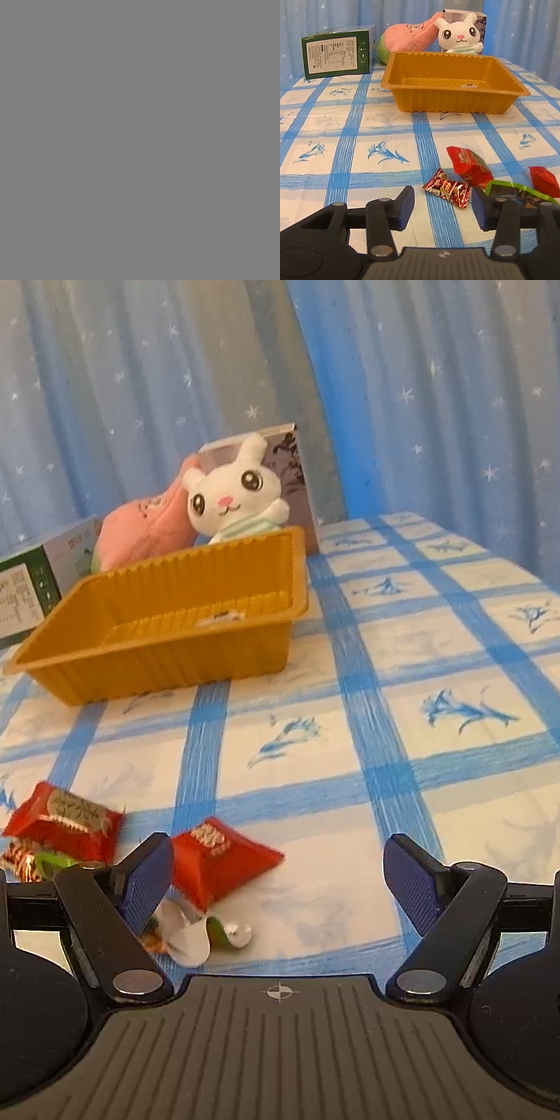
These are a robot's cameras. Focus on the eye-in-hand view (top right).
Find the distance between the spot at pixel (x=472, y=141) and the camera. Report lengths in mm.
Close to 328mm.

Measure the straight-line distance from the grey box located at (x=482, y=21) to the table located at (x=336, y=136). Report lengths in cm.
The distance is about 54.6cm.

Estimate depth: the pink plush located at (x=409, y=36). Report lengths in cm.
Roughly 59.5cm from the viewpoint.

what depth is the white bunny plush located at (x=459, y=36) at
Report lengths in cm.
It's 53.1cm away.

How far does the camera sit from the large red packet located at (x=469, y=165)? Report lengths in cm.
Around 22.4cm.

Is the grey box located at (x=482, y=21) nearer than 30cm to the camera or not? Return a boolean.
False

